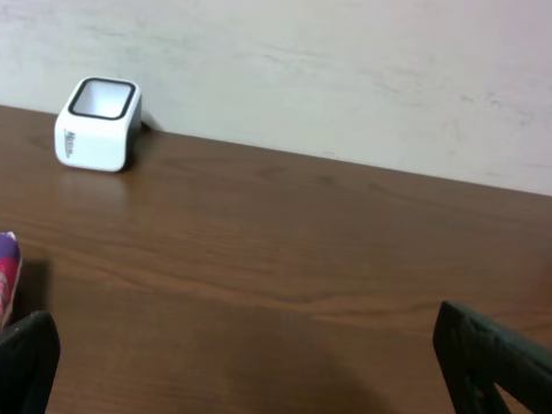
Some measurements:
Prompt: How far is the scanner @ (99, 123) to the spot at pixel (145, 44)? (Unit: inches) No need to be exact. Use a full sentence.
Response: Measured in 3D, the distance from the scanner @ (99, 123) to the spot at pixel (145, 44) is 7 inches.

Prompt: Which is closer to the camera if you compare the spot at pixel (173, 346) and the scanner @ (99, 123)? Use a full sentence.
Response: Comparing the spot at pixel (173, 346) with the scanner @ (99, 123), the nearer to the camera is the spot at pixel (173, 346).

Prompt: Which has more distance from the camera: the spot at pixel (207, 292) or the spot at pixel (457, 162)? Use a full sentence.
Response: Of the spot at pixel (457, 162) and the spot at pixel (207, 292), the one sitting further away is the spot at pixel (457, 162).

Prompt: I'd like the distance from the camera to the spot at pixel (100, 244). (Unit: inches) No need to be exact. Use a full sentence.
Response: The z-distance from the camera to the spot at pixel (100, 244) is 14 inches.

